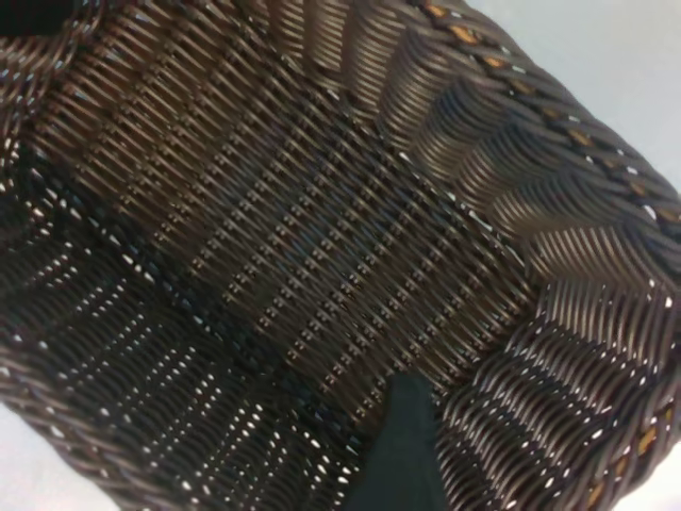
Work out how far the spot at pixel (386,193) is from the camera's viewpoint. 27.2 centimeters
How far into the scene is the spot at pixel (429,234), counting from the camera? 27.2 centimeters
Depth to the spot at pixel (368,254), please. 27.3 centimeters
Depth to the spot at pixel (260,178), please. 27.4 centimeters
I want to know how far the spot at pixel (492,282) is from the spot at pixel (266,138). 13.3 centimeters
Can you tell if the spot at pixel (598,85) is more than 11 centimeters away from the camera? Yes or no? Yes
